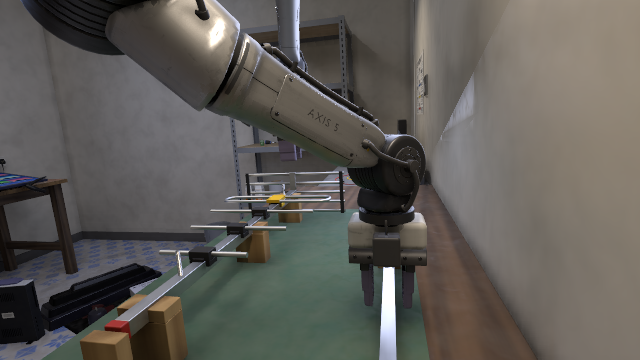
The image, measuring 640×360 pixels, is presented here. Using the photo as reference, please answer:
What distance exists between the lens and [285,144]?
786mm

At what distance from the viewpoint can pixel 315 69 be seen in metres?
2.761

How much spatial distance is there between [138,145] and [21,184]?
3.593 ft

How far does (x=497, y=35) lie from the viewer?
0.501 m

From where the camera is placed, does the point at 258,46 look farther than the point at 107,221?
No

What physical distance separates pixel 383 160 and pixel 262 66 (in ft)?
0.535

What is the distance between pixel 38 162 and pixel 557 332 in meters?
4.079

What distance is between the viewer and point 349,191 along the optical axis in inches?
50.83

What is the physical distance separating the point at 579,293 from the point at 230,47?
14.37 inches

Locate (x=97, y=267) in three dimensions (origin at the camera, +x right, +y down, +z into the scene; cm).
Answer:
(-188.9, 74.3, 281.1)

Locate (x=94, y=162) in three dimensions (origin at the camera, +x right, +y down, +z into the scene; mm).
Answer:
(-2306, -179, 3386)

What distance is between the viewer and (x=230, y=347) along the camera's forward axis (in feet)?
1.331

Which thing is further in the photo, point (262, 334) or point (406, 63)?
point (406, 63)

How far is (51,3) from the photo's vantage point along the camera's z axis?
0.228m

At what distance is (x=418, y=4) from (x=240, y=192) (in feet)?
5.771

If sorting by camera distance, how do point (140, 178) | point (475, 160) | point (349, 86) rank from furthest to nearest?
point (140, 178) > point (349, 86) > point (475, 160)

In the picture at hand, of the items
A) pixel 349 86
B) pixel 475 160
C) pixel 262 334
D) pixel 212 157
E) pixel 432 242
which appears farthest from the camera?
pixel 212 157

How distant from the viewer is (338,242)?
28.76 inches

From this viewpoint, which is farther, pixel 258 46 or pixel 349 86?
pixel 349 86

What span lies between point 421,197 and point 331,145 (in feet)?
2.846

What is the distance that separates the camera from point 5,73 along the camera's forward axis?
290.2 cm

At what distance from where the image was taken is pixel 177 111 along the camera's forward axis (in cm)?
309.0

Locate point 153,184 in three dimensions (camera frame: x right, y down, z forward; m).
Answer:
(-1.655, 0.045, 3.291)
